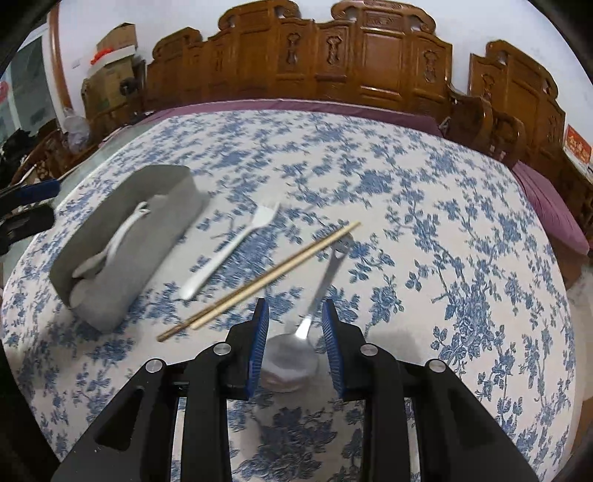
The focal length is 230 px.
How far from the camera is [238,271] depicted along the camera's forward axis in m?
0.21

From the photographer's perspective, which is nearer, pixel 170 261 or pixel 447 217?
pixel 170 261

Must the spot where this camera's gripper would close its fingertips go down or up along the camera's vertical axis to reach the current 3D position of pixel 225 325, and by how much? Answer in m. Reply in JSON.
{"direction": "down", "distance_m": 0.024}

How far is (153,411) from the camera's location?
0.04 meters

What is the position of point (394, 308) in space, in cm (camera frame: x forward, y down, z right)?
(17.5, 4.9, 8.4)

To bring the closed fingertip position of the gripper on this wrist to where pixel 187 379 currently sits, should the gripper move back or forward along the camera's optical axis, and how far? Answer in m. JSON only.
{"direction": "back", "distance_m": 0.068}

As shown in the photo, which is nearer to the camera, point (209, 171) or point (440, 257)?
point (440, 257)

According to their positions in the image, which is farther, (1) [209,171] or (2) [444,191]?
(1) [209,171]

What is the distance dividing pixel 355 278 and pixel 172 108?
174.3cm

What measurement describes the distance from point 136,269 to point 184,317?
0.07 meters

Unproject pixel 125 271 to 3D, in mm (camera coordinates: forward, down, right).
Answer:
(170, 19, -158)

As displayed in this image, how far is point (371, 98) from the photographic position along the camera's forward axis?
34.67 inches

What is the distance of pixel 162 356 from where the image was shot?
153mm

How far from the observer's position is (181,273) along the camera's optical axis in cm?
20.7

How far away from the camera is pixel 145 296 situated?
190 mm

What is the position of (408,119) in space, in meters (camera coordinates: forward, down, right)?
(0.785, -0.566, 0.492)

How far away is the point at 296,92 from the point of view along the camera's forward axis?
0.99 metres

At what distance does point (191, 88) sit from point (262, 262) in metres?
1.60

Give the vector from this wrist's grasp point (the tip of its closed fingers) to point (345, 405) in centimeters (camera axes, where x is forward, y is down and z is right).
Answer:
(0.0, 7.1, 3.4)

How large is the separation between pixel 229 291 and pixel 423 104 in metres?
1.16

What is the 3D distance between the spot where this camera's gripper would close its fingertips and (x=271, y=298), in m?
0.06

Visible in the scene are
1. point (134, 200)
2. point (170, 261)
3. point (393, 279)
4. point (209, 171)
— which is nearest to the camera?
point (393, 279)

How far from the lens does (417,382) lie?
0.06 m

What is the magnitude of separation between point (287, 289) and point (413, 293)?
0.11m

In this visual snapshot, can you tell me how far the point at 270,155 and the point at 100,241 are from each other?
29.2 cm

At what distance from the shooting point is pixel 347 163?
0.32 m

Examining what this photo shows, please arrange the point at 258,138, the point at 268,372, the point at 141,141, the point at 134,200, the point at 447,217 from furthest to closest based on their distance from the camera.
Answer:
the point at 141,141, the point at 258,138, the point at 134,200, the point at 447,217, the point at 268,372
